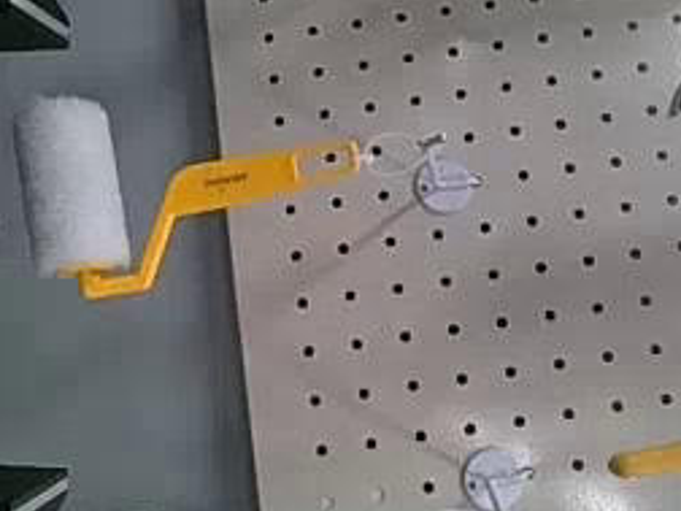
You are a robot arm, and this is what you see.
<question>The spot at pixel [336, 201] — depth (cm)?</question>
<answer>36.6 centimeters</answer>
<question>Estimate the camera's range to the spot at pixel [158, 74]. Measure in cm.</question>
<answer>41.6 centimeters</answer>
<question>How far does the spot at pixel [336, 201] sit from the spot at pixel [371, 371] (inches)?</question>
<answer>4.2 inches</answer>
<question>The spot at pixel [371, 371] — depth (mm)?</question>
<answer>347 millimeters</answer>
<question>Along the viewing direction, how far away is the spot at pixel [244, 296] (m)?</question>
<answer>0.358 meters</answer>
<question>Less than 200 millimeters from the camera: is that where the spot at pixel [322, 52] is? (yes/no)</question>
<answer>no</answer>
